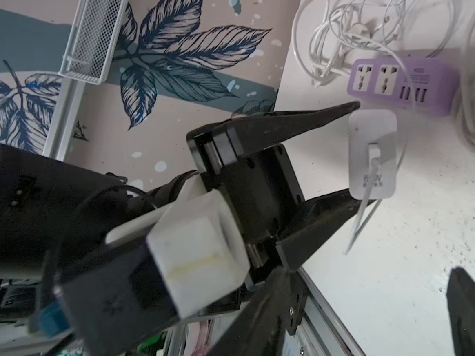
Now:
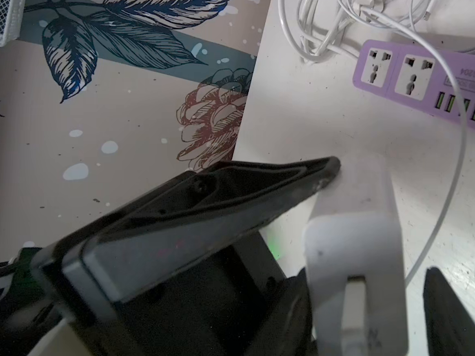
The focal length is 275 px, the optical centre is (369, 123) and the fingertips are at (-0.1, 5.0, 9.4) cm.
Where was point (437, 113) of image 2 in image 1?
[401, 102]
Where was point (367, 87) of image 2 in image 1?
[357, 93]
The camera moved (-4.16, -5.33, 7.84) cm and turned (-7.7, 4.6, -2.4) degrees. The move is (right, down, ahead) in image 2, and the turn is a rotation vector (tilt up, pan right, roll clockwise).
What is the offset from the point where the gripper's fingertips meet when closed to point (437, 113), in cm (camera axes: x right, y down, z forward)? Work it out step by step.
Match in image 1: (401, 102)
Lens distortion: small
Without the rotation = (401, 102) rotated by (7.7, -4.6, 2.4) degrees = (381, 65)
Shift in x = 381 - 437 = -56 px
Pixels from centre = 381 - 369 = 12 px
Depth = (focal length × move right - pixels from centre × move ahead) / shift = (275 × (-4.16) - 12 × 7.84) / (-56) = (-1144 - 94.08) / (-56) = -1238.08 / (-56) = 22.1 cm
Right of the camera = (x - centre x) × depth / focal length = (437 - 369) × 22.1 / 275 = 5.5 cm
Down from the camera = (y - centre y) × depth / focal length = (113 - 123) × 22.1 / 275 = -0.8 cm
From the fingertips = (right, down, depth) - fingertips = (5.5, -0.8, 22.1) - (-0.1, 5.0, 9.4) = (5.6, -5.8, 12.7) cm
Would the fingertips close on that exact spot? no
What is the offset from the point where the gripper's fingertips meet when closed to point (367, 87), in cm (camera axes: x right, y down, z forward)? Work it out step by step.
Match in image 1: (357, 93)
Lens distortion: small
Without the rotation = (357, 93) rotated by (7.7, -4.6, 2.4) degrees = (336, 54)
Shift in y = 54 - 87 = -33 px
Pixels from centre = 54 - 123 = -69 px
Depth = (focal length × move down - pixels from centre × move ahead) / shift = (275 × (-5.33) - (-69) × 7.84) / (-33) = (-1465.75 - (-540.96)) / (-33) = -924.79 / (-33) = 28.0 cm
Right of the camera ≈ -0.2 cm
Down from the camera ≈ -3.5 cm
From the fingertips = (right, down, depth) - fingertips = (-0.2, -3.5, 28.0) - (-0.1, 5.0, 9.4) = (-0.1, -8.5, 18.6) cm
Would the fingertips close on that exact spot? no
